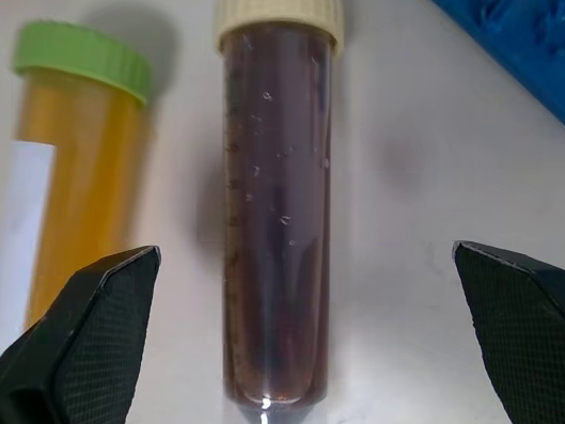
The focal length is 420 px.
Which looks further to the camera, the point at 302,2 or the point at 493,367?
the point at 302,2

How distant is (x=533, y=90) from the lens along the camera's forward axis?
13.0cm

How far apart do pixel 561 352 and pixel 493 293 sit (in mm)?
20

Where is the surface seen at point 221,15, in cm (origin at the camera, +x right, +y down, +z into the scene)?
(-1.6, -5.1, 10.9)

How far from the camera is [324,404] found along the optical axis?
127 mm

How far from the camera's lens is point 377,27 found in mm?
135

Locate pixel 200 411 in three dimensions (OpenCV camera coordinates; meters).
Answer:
(-0.025, 0.061, 0.127)

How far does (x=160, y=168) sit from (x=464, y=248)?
3.55 inches

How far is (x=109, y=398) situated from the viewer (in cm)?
6.8

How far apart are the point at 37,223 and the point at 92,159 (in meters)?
0.02

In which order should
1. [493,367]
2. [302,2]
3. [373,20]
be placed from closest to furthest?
[493,367] < [302,2] < [373,20]

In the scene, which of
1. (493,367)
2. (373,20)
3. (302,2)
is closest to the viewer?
(493,367)

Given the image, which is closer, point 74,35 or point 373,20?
point 74,35

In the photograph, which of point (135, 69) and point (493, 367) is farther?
point (135, 69)

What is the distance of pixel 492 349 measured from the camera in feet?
0.28

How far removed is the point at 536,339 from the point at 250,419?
73mm

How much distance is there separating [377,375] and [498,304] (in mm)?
56

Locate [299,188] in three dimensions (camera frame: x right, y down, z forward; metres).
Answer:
(0.004, -0.006, 0.108)

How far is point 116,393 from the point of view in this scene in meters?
0.07

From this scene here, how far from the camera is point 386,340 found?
0.419 ft

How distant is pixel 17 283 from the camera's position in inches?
4.04

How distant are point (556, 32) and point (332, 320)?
0.11 meters

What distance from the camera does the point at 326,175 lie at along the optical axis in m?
0.12
